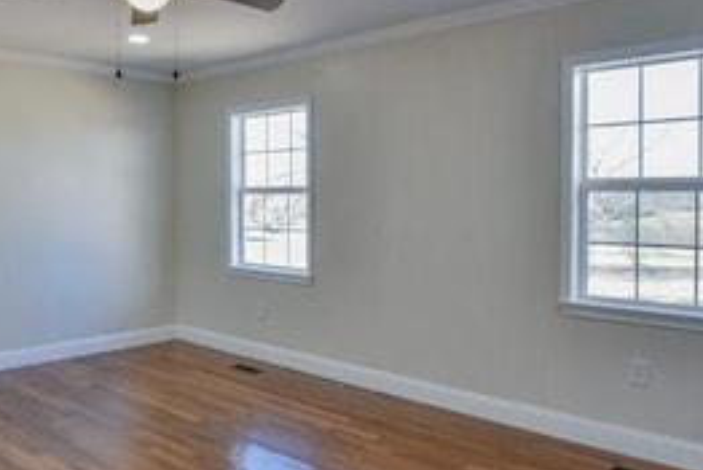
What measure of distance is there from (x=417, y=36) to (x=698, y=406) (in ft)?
8.74

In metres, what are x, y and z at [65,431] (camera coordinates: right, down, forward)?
(-1.64, 1.11, 4.12)

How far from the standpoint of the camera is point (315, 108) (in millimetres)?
5508

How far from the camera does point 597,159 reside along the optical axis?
165 inches

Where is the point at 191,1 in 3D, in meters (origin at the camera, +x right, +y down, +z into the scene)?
(-0.93, -1.34, 4.15)

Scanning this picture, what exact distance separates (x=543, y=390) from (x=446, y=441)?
2.13 feet

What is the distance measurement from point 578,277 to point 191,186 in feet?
11.7

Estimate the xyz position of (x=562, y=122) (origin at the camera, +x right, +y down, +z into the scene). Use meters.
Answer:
(1.14, -0.63, 4.23)

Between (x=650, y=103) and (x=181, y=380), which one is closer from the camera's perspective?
(x=650, y=103)

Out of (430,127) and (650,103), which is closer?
(650,103)

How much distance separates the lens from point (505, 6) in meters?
4.39

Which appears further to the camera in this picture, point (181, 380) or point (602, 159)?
point (181, 380)

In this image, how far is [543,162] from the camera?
4327mm

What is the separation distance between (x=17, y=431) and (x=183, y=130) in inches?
127

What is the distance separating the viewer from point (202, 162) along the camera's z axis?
253 inches

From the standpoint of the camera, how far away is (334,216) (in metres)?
5.42

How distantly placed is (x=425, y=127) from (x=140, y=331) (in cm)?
320

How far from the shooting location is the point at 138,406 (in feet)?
15.1

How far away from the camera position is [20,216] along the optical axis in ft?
18.1

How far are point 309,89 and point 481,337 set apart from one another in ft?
7.29

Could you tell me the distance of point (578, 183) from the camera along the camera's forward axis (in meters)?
4.20
